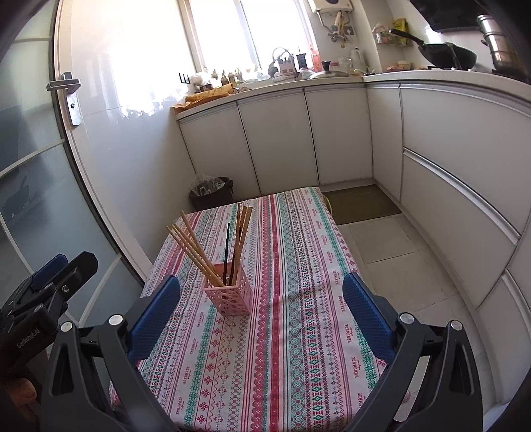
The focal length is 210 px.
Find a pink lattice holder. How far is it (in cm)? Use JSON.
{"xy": [235, 299], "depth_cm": 37.9}
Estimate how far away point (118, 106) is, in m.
0.608
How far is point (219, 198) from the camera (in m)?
1.142
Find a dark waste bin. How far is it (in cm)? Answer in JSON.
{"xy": [222, 197], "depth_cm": 114.7}
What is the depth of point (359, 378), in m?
0.230
